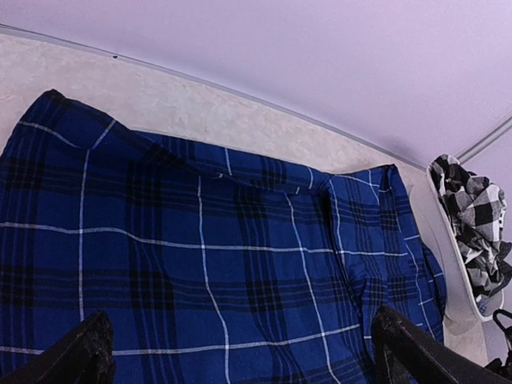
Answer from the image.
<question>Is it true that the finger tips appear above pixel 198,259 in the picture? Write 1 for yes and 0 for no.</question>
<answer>0</answer>
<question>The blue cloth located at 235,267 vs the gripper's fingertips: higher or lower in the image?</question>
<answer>higher</answer>
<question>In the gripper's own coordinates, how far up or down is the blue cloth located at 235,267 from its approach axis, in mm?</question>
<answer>130 down</answer>
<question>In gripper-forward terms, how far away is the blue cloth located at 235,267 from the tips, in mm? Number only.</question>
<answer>171</answer>
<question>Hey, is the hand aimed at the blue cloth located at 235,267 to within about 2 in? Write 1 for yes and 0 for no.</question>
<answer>0</answer>
